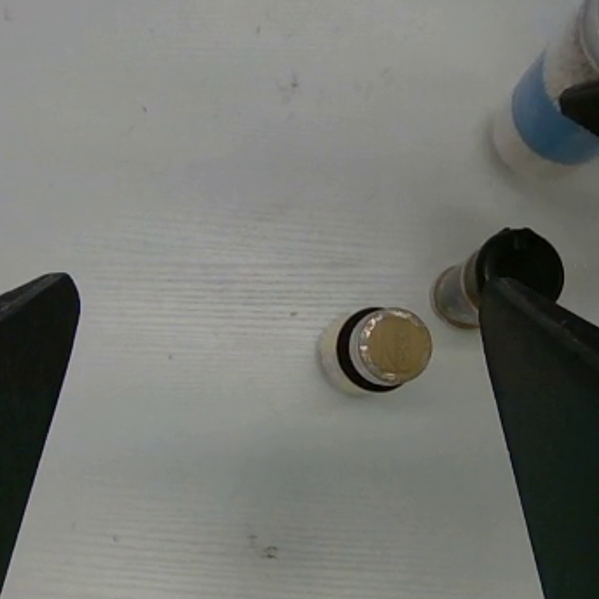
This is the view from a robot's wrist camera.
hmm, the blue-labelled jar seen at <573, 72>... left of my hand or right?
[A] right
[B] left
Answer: [A]
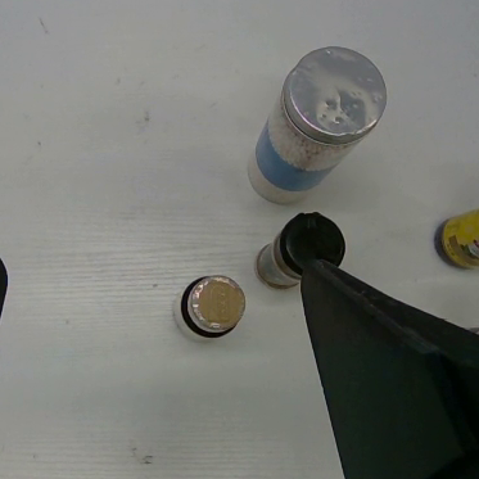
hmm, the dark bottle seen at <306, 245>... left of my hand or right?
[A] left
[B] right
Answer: [B]
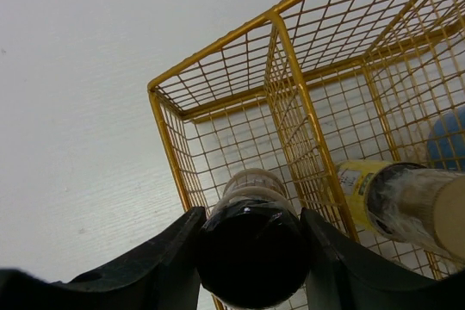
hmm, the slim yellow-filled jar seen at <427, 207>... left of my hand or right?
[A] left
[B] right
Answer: [B]
